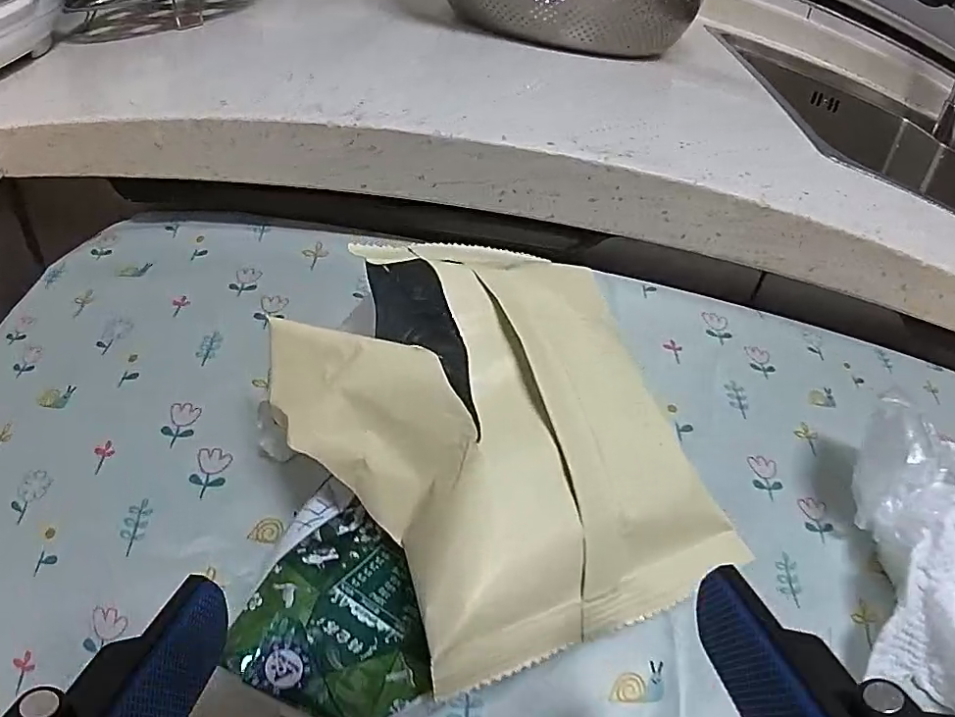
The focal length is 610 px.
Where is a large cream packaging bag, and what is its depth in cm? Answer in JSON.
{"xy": [550, 523], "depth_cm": 14.5}
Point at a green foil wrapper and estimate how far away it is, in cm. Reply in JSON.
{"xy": [332, 638], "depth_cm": 14.5}
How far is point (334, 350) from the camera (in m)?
0.168
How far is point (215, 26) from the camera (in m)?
0.405
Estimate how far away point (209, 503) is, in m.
0.211
